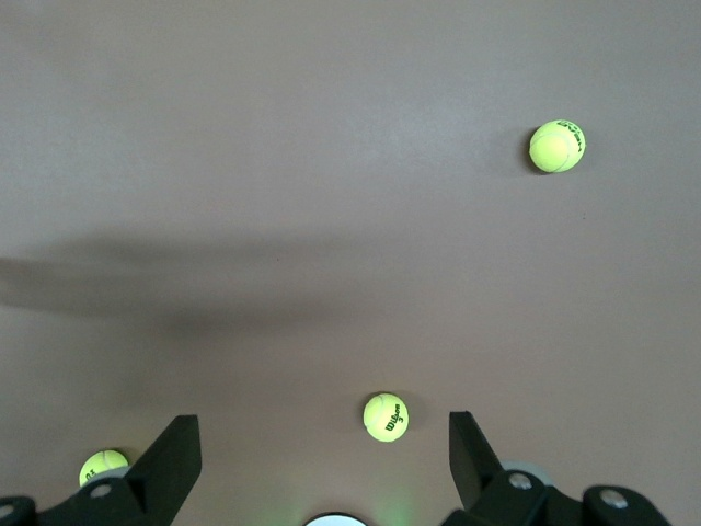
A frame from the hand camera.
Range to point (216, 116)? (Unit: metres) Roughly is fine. 0.59 metres
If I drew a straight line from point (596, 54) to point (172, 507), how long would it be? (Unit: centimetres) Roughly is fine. 67 centimetres
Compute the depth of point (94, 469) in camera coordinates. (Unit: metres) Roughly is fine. 0.65 metres
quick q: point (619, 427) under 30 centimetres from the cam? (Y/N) N
